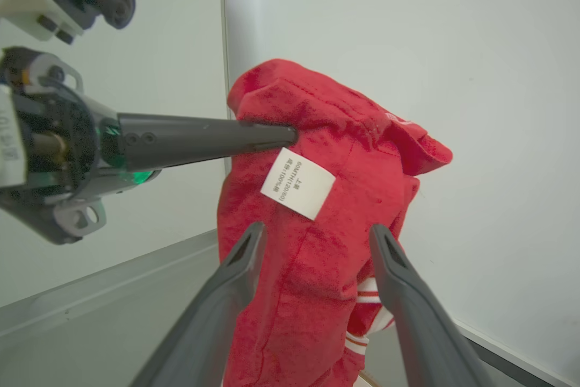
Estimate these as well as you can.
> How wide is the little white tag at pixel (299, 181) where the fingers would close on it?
For the little white tag at pixel (299, 181), the width is 3.1 cm.
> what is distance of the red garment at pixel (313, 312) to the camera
Along the camera's viewing axis, the red garment at pixel (313, 312) is 13.7 cm out.
